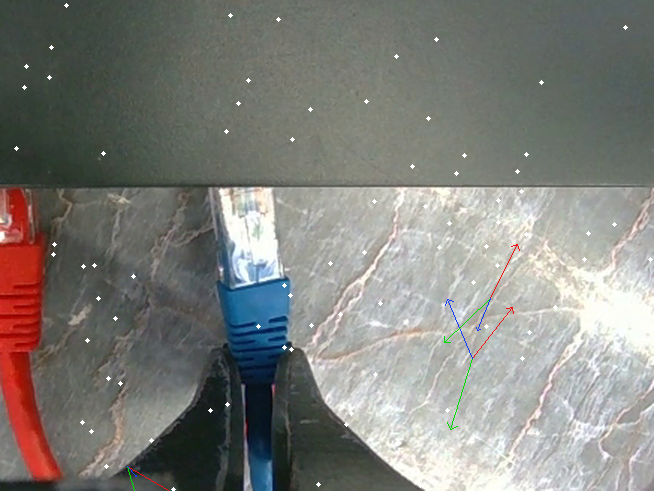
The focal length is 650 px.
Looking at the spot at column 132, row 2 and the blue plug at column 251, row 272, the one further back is the blue plug at column 251, row 272.
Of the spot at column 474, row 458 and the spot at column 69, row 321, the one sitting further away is the spot at column 474, row 458.
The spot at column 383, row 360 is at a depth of 16.4 cm.
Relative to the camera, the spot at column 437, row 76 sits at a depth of 11.8 cm.
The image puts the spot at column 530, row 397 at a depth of 18.3 cm.
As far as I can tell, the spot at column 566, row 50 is 12.3 cm from the camera.
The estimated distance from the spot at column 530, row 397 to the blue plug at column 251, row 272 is 9.8 cm.
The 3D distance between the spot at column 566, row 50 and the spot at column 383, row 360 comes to 8.1 cm.
